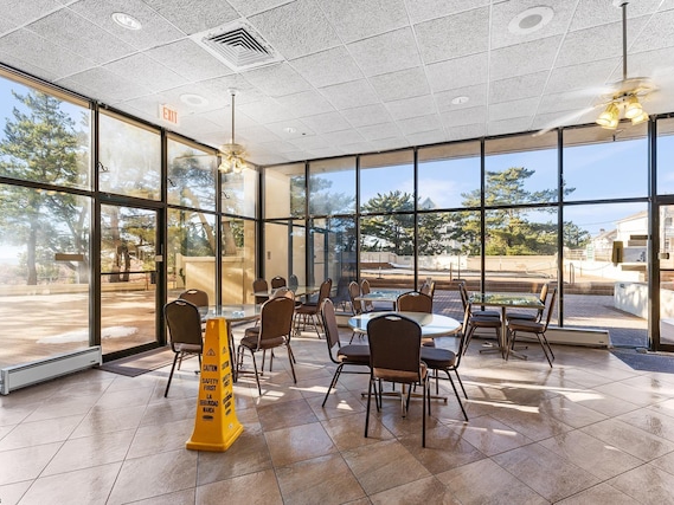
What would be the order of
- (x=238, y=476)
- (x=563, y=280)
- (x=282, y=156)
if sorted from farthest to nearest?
(x=282, y=156) > (x=563, y=280) > (x=238, y=476)

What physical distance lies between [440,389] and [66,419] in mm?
3525

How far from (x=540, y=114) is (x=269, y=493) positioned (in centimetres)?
566

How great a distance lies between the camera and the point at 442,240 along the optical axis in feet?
20.8

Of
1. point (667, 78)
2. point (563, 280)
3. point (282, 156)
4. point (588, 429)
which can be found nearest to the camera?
point (588, 429)

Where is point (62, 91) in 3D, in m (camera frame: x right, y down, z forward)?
(-3.37, -1.98, 4.27)

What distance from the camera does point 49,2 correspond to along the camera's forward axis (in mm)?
2803

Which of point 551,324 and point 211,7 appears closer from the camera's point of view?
point 211,7

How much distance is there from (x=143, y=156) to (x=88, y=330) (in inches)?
105

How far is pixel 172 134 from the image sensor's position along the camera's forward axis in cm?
577

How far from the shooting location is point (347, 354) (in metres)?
3.23

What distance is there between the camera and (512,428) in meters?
2.72

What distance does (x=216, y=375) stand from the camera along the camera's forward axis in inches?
104

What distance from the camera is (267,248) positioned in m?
7.99

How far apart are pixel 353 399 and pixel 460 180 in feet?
14.6

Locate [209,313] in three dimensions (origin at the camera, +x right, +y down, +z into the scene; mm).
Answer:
(-1427, 691, 3837)

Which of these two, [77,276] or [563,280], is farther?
[563,280]

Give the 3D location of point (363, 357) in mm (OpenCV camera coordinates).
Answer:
(245, 978, 3124)

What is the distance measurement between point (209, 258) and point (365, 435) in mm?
4996

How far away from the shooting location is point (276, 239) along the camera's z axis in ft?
26.0

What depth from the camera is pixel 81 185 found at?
180 inches

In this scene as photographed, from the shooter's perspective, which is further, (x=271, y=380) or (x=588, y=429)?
(x=271, y=380)

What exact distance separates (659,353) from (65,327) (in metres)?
8.21
